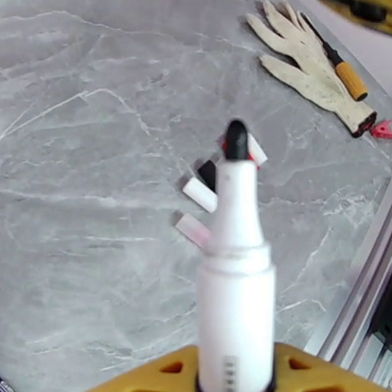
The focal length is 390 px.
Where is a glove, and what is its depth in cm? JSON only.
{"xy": [306, 69], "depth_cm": 45.8}
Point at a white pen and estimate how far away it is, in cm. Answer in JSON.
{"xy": [236, 284], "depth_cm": 6.3}
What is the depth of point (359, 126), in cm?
46.1
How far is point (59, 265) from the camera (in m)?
0.244
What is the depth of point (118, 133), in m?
0.312
